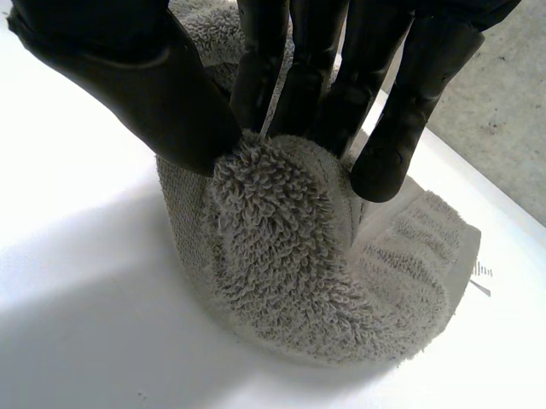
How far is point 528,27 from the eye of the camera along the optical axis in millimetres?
564

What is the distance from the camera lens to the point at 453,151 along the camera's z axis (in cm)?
64.7

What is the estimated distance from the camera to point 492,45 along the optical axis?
1.960ft

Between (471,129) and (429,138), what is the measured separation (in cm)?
8.9

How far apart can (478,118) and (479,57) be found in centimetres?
11.1

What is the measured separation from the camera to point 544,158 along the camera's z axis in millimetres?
580

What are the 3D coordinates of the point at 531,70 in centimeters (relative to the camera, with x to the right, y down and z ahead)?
(44.8, -22.6, 57.1)

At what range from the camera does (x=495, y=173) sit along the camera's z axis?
2.064 ft

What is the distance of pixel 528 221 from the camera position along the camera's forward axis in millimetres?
543

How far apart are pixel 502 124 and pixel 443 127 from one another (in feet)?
0.328

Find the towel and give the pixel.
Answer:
(290,256)

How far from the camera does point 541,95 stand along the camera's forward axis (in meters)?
0.569

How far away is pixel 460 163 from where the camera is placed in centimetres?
60.9

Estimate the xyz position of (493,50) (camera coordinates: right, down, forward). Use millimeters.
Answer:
(402, -272, 598)
